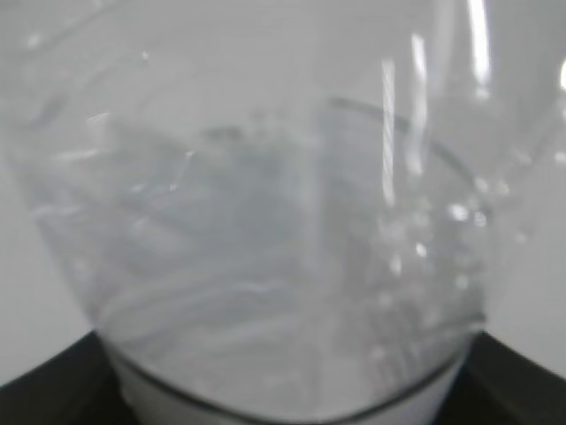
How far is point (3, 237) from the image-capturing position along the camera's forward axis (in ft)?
0.866

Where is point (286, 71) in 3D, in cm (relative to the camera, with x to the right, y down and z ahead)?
(0.1, -9.3, 32.5)

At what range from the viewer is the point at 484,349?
0.260 feet

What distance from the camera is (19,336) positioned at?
9.54 inches

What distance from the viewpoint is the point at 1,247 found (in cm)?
26.2

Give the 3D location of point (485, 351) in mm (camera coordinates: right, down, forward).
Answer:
(36, 28, 78)

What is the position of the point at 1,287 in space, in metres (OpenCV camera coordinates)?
(-0.164, 0.052, 0.252)

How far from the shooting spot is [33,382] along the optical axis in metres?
0.068

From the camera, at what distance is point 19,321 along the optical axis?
245 millimetres

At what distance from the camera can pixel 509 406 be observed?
0.061m

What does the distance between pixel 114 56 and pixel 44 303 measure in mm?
182

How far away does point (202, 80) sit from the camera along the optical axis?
32.3 cm

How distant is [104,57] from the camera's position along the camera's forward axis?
32.5 cm
